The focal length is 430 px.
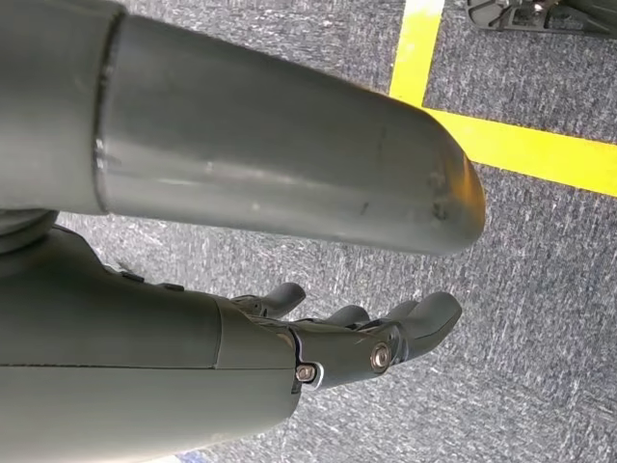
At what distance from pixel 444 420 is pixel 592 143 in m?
0.55

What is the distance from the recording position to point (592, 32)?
563 millimetres

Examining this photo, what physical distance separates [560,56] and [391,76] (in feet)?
0.94

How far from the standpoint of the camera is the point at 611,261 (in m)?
0.59

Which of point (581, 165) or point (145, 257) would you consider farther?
point (145, 257)

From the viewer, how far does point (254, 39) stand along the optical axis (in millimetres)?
992

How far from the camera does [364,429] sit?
90.9 cm

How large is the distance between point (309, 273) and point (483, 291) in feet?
1.26

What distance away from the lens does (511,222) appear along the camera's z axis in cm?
68.1

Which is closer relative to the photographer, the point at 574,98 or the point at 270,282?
the point at 574,98

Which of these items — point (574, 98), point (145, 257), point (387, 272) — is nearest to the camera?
point (574, 98)

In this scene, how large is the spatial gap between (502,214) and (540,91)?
19.9 cm

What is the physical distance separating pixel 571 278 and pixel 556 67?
1.055 feet

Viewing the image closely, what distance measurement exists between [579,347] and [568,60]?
0.44 meters

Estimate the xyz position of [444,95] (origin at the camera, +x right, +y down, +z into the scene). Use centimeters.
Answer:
(23.7, -23.5, 72.9)

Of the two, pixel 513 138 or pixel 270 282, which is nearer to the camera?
pixel 513 138

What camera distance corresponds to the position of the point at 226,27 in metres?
1.05

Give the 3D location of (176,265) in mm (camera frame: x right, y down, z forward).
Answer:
(-373, 98, 1272)

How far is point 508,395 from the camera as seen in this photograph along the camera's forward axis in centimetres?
71.2

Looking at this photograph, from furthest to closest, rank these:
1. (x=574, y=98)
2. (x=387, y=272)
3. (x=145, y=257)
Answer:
(x=145, y=257), (x=387, y=272), (x=574, y=98)

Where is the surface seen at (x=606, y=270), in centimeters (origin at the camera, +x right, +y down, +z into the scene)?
(44.2, 5.8, 60.1)

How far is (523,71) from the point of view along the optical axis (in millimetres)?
643

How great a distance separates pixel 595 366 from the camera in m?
0.62
